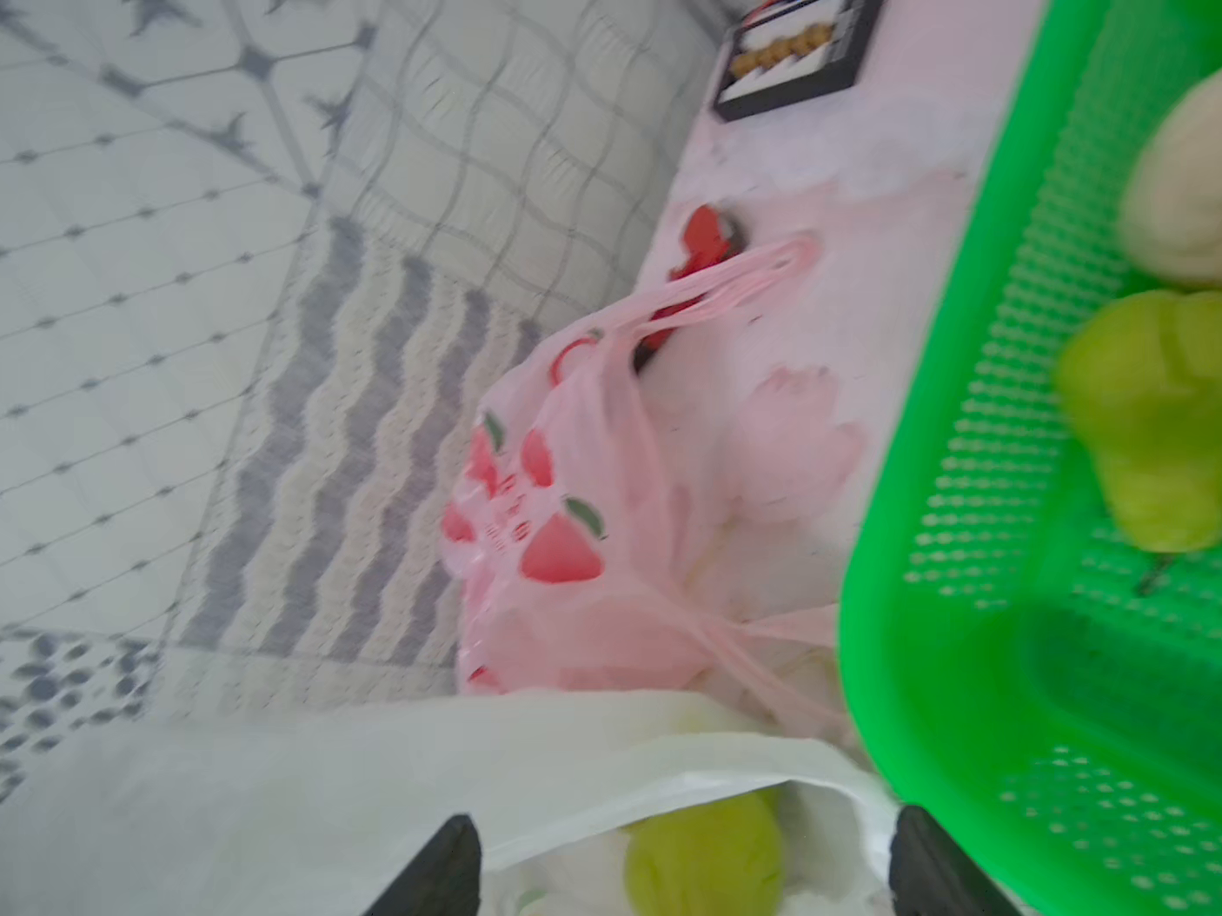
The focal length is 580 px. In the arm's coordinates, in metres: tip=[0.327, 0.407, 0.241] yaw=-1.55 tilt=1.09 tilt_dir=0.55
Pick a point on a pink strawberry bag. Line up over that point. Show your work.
Pink strawberry bag: pixel (565, 506)
Spot straight below the gripper: (972, 817)
Gap right in the image ≈ -0.206 m
Gap up in the image ≈ 0.154 m
Image right, in the arm's axes = (cos(yaw), sin(yaw)) = (cos(-1.55), sin(-1.55)) = (0.021, -1.000)
Image up, in the arm's axes = (-sin(yaw), cos(yaw)) = (1.000, 0.021)
Move = gap right * image right + gap up * image up = -0.206 * (0.021, -1.000) + 0.154 * (1.000, 0.021) = (0.150, 0.209) m
Target = tip + move = (0.327, 0.407) + (0.150, 0.209) = (0.477, 0.616) m
Distance to move = sqrt(0.150^2 + 0.209^2) = 0.257 m
Lined up already (within 0.02 m)? 0.257 >= 0.02, so no
